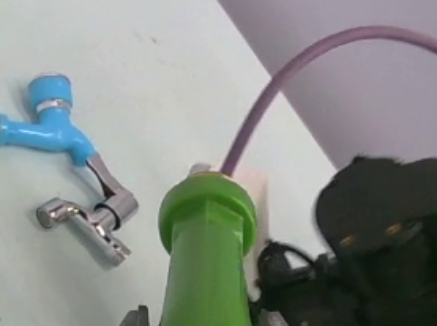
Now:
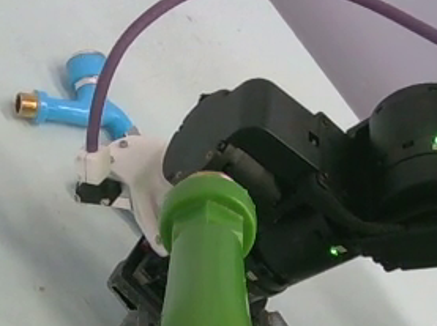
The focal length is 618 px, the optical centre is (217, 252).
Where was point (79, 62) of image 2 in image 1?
[42, 84]
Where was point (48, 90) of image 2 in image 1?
[8, 113]
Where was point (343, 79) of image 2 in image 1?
[304, 105]
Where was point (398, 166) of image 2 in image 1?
moved
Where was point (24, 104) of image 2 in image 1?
out of view
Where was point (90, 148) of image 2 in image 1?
moved
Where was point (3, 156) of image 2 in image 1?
out of view
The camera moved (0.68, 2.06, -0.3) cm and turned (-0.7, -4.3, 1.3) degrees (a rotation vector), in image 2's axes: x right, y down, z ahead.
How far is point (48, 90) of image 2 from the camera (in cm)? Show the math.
Same point in image 1: (8, 113)
Lens distortion: small
Without the rotation = (8, 113) rotated by (0.7, 4.3, -1.3) degrees = (55, 112)
Shift in y = 112 − 90 = 22 px
Pixels from centre = 112 − 252 = -140 px
Depth = (focal length × move down − pixels from centre × move ahead) ÷ shift = (618 × 2.06 − (-140) × (-0.3)) ÷ 22 = (1273.08 − 42) ÷ 22 = 1231.08 ÷ 22 = 56.0 cm
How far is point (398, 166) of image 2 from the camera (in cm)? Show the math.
Same point in image 1: it moved, so can't triangulate
Depth ≈ 28.9 cm
